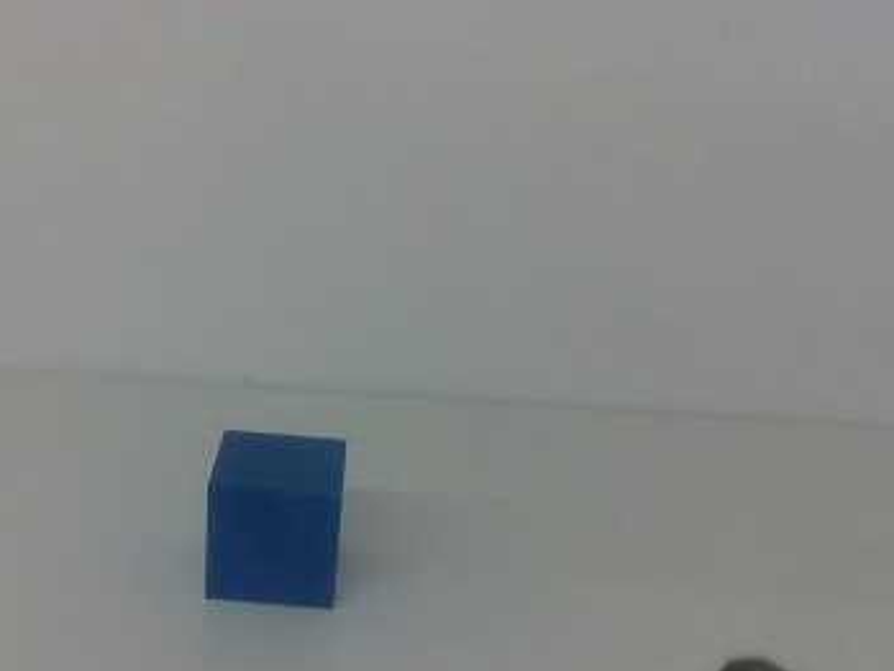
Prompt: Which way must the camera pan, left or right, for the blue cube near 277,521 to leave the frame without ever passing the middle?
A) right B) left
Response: A) right

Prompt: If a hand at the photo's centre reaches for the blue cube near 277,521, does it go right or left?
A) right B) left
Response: B) left

